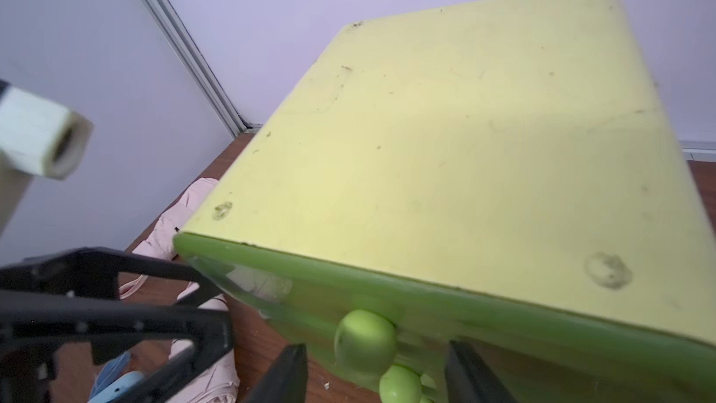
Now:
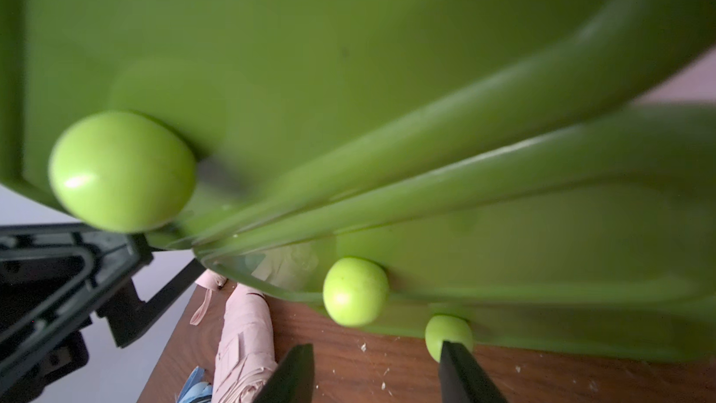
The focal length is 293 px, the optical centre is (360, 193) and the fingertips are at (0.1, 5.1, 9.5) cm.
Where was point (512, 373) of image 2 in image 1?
out of view
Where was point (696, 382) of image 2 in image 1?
out of view
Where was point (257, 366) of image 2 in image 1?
[226, 380]
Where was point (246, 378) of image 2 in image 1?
[215, 389]
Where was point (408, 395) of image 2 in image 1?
out of view
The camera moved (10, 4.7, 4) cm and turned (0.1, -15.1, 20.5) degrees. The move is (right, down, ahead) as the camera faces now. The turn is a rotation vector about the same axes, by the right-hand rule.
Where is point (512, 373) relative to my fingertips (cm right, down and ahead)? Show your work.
Same point in image 1: out of view, so can't triangulate
Depth by eye ≈ 15.8 cm
Right of the camera ≈ 8.2 cm
Down from the camera ≈ 9.1 cm
From the fingertips = (right, down, depth) − fingertips = (8.2, 9.1, 15.8) − (0.1, 5.1, 9.5) = (8.1, 4.0, 6.3) cm
Is that point where the fingertips would close? no
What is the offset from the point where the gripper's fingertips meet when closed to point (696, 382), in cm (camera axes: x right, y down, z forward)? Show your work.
Same point in image 1: out of view, so can't triangulate
Depth by eye ≈ 11.6 cm
Right of the camera ≈ 13.4 cm
Down from the camera ≈ 7.1 cm
From the fingertips = (right, down, depth) − fingertips = (13.4, 7.1, 11.6) − (0.1, 5.1, 9.5) = (13.3, 2.0, 2.1) cm
Is that point where the fingertips would close? no
